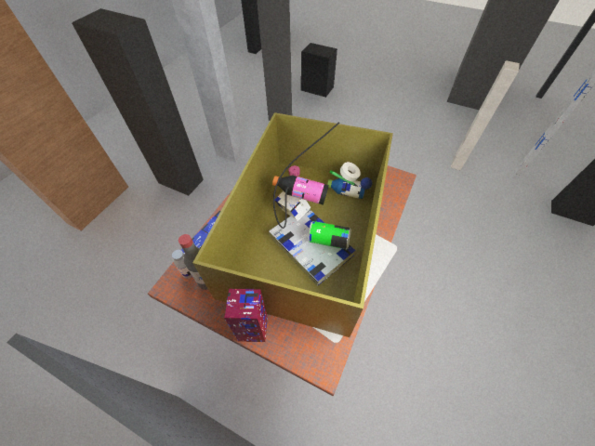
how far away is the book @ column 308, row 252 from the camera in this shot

about 950 mm

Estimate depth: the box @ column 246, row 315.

about 679 mm

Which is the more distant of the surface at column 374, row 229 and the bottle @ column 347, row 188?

the bottle @ column 347, row 188

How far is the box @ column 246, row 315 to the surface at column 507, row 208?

about 2021 mm

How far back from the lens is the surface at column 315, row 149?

about 1125 mm

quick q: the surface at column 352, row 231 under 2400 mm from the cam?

yes

